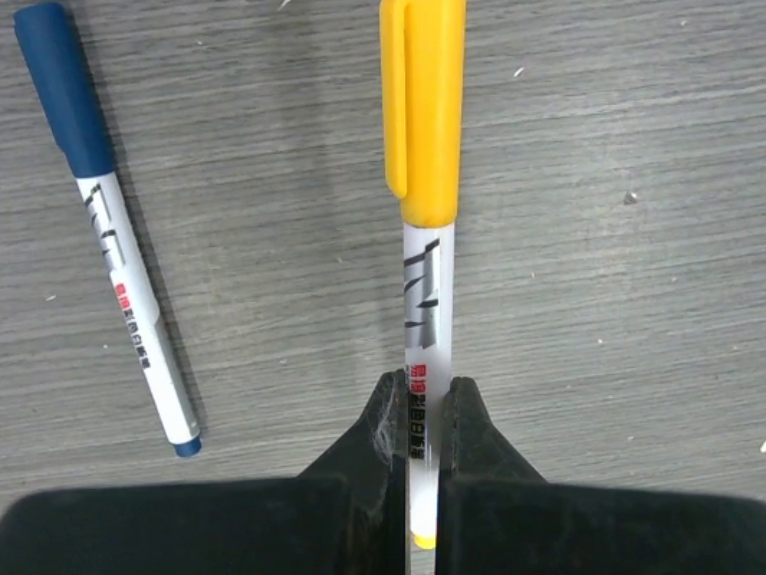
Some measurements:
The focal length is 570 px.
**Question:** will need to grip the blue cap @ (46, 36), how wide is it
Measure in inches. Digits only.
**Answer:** 0.5

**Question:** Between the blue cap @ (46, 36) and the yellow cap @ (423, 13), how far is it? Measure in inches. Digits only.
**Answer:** 4.2

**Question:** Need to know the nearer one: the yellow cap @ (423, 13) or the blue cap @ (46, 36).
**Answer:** yellow cap

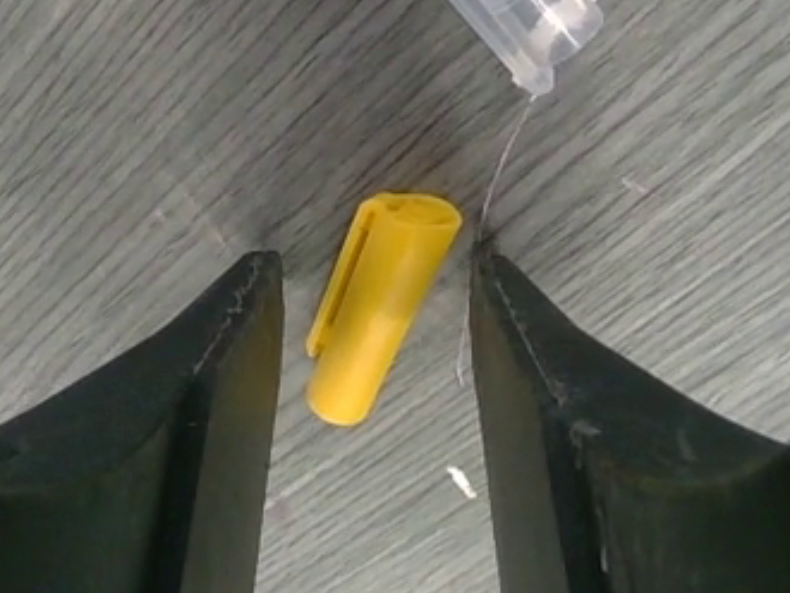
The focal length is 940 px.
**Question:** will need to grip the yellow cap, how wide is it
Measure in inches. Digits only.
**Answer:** 0.5

